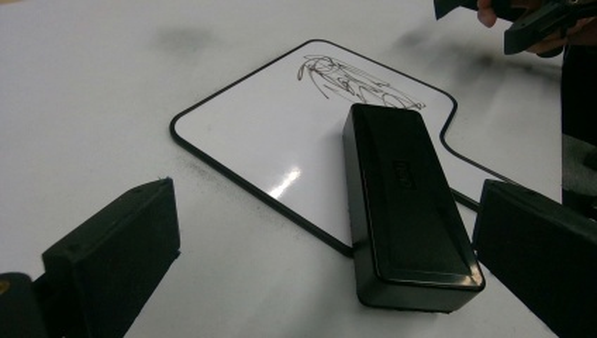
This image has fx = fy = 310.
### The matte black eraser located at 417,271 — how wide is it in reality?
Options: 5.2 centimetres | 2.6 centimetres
5.2 centimetres

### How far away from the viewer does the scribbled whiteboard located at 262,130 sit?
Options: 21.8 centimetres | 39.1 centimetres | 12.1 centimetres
21.8 centimetres

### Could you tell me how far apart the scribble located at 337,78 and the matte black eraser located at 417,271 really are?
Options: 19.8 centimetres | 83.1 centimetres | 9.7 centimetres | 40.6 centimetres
19.8 centimetres

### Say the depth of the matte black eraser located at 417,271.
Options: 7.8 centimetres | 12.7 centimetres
12.7 centimetres

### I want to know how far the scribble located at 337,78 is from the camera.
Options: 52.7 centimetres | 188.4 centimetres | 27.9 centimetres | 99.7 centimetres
27.9 centimetres

